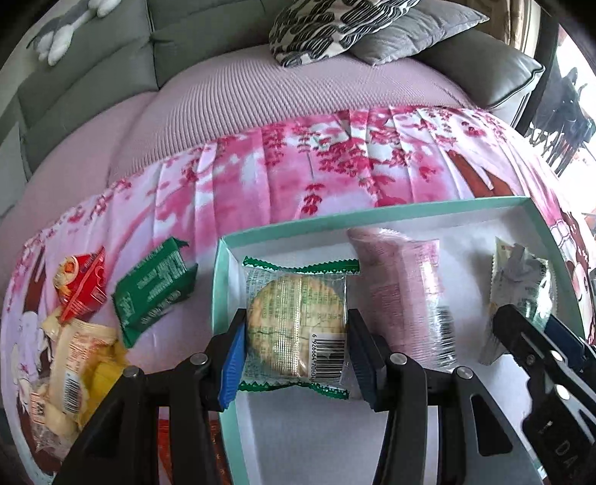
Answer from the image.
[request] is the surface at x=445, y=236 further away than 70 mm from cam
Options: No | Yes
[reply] Yes
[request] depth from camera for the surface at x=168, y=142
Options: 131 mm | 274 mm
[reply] 274 mm
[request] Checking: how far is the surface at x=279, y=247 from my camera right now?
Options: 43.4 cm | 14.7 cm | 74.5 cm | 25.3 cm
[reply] 14.7 cm
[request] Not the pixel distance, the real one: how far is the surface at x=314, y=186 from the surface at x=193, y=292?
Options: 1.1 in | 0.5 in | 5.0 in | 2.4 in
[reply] 5.0 in
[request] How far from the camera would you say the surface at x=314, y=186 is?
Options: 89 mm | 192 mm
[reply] 192 mm
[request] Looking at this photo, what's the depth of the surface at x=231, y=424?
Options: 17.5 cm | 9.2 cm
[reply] 9.2 cm
